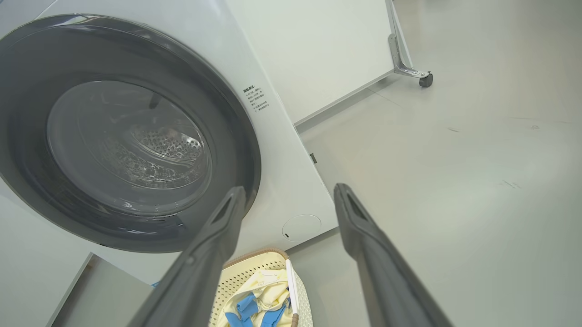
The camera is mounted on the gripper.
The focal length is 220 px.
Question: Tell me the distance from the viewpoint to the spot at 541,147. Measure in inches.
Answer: 21.2 inches

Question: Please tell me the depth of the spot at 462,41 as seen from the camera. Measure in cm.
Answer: 111.1 centimetres

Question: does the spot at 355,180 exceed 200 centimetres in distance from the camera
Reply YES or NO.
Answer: NO

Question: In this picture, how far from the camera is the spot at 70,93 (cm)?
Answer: 35.0 centimetres

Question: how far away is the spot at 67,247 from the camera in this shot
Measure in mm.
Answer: 1020 millimetres

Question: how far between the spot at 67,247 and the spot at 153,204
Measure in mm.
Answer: 955 millimetres

